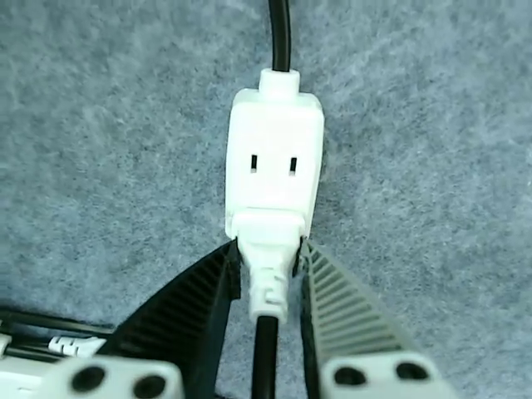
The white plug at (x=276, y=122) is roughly 1.3 inches across.
